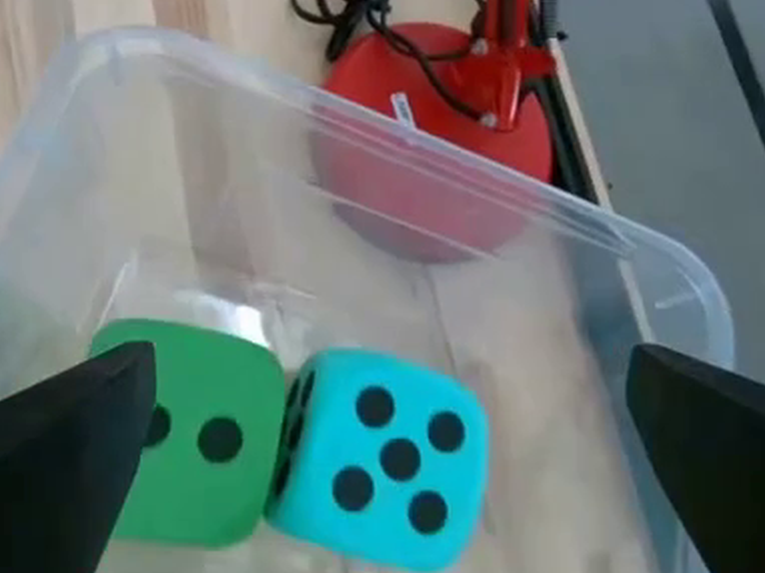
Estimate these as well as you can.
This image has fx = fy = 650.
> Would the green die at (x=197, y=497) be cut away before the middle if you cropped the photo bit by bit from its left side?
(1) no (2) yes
2
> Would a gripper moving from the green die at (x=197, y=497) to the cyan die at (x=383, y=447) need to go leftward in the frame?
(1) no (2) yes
1
